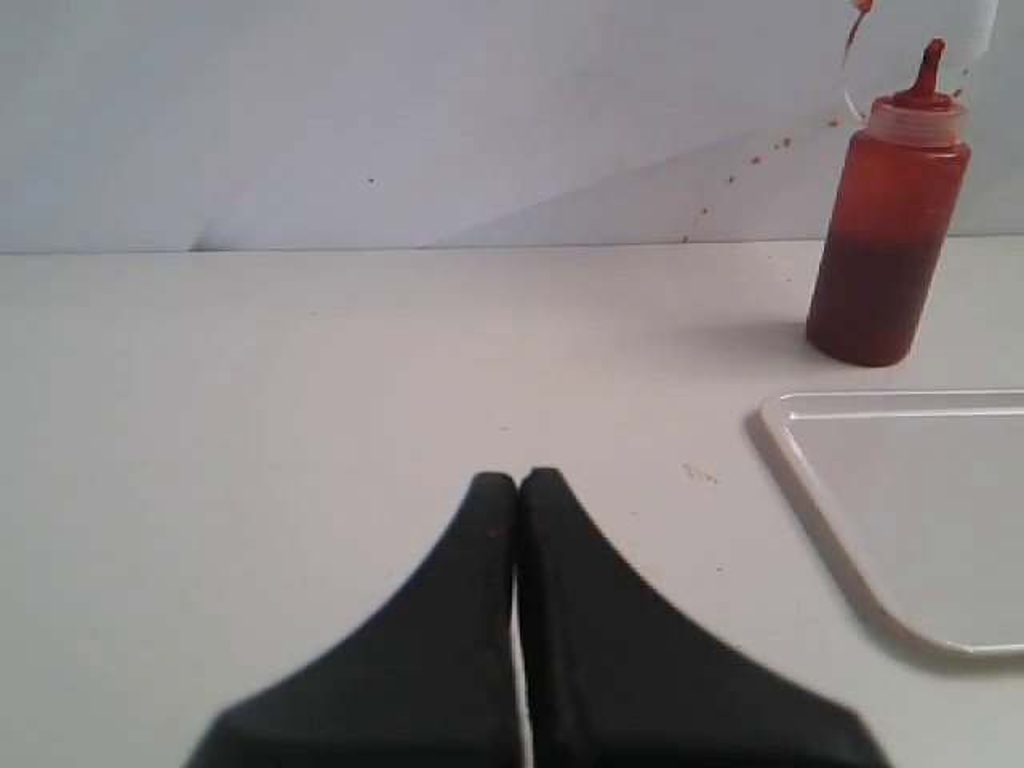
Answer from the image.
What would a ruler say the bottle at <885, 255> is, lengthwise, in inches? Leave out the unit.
8.0
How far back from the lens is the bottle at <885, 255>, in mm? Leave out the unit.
500
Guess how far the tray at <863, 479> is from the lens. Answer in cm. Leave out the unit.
42.7
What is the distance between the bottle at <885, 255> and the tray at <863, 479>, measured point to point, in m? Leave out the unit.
0.155
